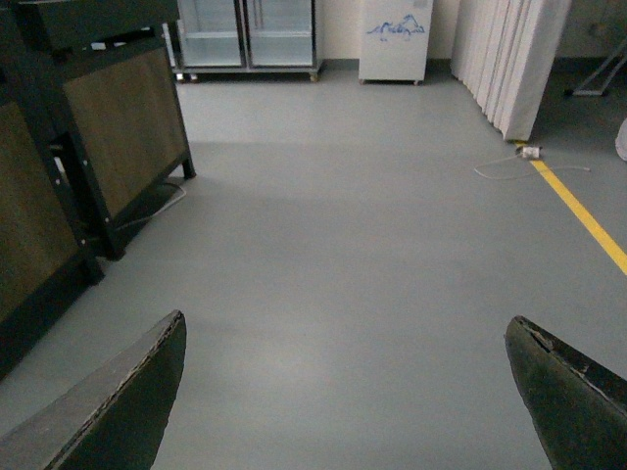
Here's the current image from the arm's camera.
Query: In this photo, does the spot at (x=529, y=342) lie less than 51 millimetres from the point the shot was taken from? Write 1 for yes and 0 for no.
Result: 0
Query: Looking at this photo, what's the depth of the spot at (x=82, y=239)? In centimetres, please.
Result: Measured from the camera, the spot at (x=82, y=239) is 110.7 centimetres away.
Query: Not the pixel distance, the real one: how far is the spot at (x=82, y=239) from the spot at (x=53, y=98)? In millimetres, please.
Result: From the spot at (x=82, y=239) to the spot at (x=53, y=98) it is 380 millimetres.
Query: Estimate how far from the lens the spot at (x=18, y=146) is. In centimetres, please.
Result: The distance between the lens and the spot at (x=18, y=146) is 90.0 centimetres.
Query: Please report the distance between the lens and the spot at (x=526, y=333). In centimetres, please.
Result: Seen from the camera, the spot at (x=526, y=333) lies at a depth of 9.2 centimetres.
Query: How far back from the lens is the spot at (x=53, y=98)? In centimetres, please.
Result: In this image, the depth of the spot at (x=53, y=98) is roughly 99.2 centimetres.
